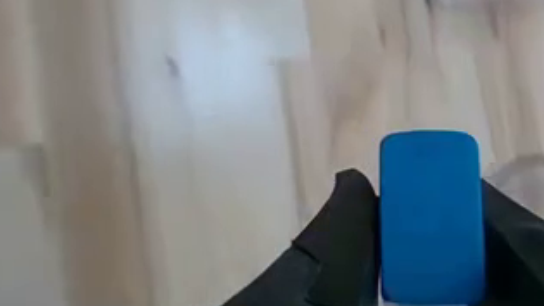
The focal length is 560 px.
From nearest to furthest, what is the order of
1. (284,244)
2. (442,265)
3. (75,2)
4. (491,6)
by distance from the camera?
(442,265)
(75,2)
(284,244)
(491,6)

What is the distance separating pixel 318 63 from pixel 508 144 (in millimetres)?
139

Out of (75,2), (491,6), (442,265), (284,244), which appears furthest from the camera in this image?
(491,6)

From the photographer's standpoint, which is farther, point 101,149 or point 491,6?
point 491,6

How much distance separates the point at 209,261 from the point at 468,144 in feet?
0.72

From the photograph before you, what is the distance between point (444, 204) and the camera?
8.2 cm

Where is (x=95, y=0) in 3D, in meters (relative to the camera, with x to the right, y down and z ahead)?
(-0.081, -0.072, 0.273)

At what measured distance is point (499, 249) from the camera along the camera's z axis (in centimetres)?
7.8

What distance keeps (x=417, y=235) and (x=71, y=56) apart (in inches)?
8.93

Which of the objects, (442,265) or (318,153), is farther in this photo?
(318,153)

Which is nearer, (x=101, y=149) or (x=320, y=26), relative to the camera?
(x=101, y=149)

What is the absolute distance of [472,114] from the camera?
33.5cm

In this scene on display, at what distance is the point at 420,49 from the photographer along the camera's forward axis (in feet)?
1.06

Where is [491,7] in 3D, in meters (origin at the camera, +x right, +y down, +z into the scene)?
(0.141, -0.093, 0.339)

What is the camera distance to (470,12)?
0.33m

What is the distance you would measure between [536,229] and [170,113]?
0.23m

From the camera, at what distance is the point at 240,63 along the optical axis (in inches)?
11.55

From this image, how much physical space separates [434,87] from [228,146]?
0.422ft

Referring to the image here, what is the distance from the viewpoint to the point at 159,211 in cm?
28.3

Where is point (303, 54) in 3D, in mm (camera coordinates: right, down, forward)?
(18, -53, 303)

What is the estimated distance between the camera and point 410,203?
83 mm

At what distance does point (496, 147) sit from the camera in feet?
1.12
